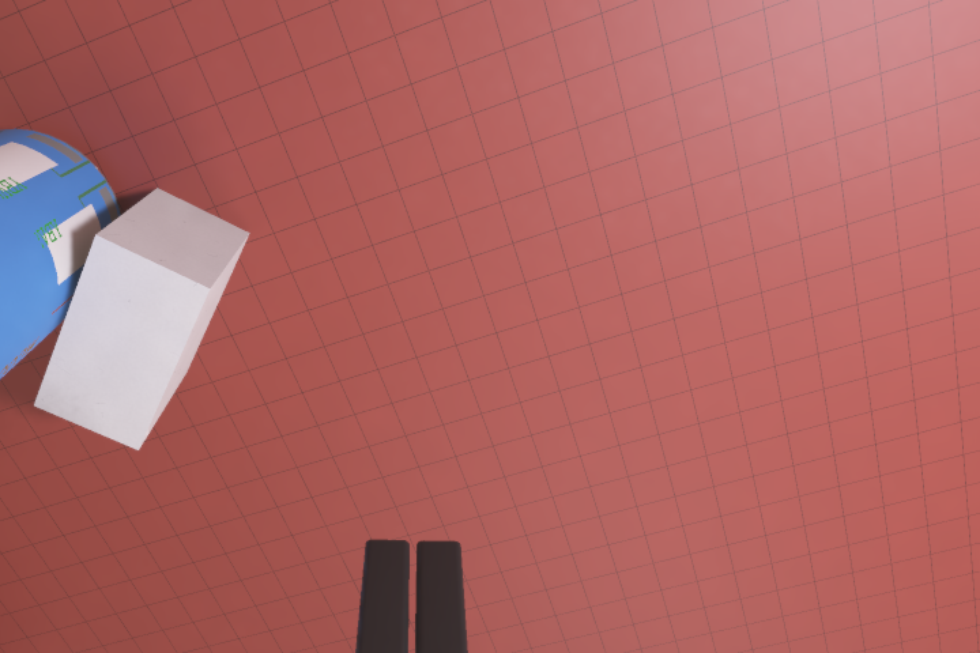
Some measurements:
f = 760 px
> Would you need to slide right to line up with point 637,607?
yes
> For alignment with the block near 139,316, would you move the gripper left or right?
left
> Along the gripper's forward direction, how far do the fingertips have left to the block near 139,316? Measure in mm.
about 90 mm
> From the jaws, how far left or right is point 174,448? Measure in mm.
left: 83 mm
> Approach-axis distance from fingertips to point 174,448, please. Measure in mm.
about 133 mm
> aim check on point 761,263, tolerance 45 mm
no
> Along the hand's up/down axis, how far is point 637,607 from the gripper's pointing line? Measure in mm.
down: 141 mm
